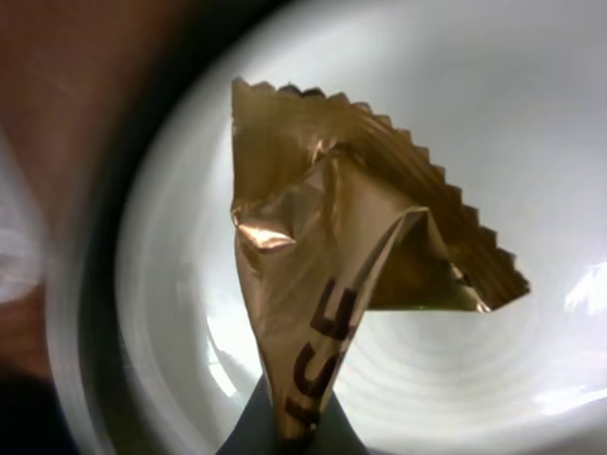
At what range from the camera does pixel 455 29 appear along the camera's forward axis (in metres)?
0.091

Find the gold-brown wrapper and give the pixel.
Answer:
[334,278]

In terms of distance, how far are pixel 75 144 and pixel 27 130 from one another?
14 mm

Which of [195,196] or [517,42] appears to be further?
[195,196]

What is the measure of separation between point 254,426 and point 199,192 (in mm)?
73

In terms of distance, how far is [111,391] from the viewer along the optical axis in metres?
0.154

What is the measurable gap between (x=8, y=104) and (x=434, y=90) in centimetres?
11.2

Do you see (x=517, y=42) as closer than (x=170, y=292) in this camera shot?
Yes

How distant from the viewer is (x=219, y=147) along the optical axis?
0.111m

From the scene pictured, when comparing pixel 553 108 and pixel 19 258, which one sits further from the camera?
pixel 19 258

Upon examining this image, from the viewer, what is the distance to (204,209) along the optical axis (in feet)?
0.397

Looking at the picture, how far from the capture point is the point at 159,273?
133 mm

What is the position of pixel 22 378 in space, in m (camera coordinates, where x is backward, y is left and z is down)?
(-0.162, 0.113, 0.061)

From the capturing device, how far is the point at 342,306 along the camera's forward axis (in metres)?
0.075

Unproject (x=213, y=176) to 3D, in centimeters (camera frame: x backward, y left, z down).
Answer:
(-11.5, 2.5, -1.4)

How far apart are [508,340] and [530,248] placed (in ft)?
0.107

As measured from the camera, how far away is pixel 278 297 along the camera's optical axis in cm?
8.0

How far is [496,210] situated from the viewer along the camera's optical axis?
0.351 ft
